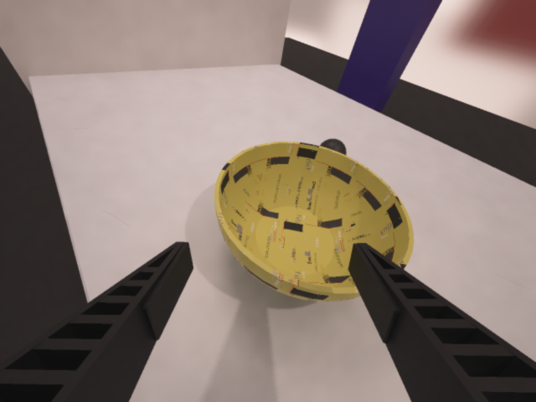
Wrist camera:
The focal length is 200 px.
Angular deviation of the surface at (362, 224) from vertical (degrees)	35
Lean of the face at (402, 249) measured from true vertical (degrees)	3
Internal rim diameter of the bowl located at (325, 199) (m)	0.155
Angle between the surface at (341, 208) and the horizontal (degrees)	49
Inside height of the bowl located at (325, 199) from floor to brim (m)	0.064
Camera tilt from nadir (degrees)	44
